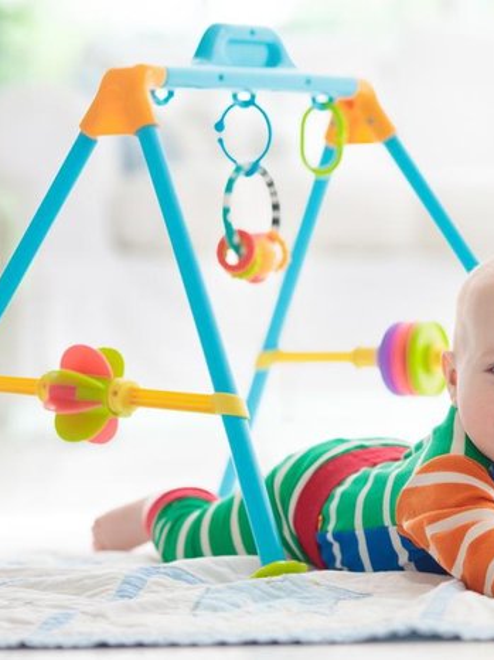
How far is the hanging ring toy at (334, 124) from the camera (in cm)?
231.8
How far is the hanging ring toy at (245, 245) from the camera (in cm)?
226.3
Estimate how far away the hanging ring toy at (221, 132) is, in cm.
219.7
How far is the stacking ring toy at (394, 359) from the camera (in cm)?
232.0
